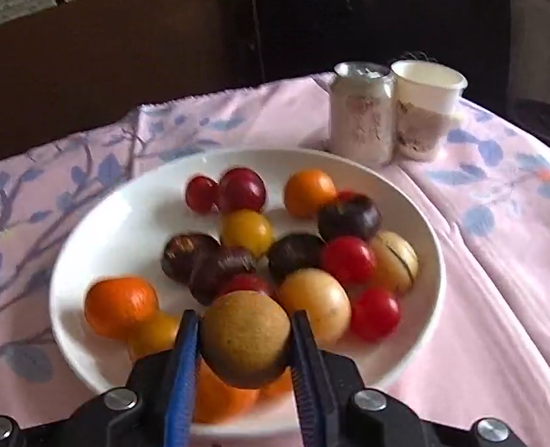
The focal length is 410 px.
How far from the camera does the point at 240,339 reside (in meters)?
0.11

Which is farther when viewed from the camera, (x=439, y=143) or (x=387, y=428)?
(x=439, y=143)

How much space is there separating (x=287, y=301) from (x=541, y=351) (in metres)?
0.17

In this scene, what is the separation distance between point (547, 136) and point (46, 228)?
129.5cm

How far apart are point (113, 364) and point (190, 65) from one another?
3.068 feet

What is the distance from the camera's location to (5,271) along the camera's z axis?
292 millimetres

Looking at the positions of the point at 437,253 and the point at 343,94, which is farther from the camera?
the point at 343,94

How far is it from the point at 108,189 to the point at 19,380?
0.21 meters

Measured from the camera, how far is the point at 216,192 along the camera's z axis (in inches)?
12.50

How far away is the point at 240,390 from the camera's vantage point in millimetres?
163

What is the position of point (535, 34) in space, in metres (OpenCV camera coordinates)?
(0.967, -0.681, 1.153)

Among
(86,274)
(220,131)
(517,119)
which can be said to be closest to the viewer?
(86,274)

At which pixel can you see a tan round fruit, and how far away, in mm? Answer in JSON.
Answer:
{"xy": [246, 337], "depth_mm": 108}

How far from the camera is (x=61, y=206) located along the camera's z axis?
0.36 metres

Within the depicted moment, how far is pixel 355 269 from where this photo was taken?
8.98 inches

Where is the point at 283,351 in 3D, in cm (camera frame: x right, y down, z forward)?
(0.3, 3.6, 11.0)

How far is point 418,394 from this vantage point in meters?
0.20

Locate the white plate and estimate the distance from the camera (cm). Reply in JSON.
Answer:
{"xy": [110, 251], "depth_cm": 28.5}

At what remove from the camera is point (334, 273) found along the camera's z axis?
23.0 centimetres
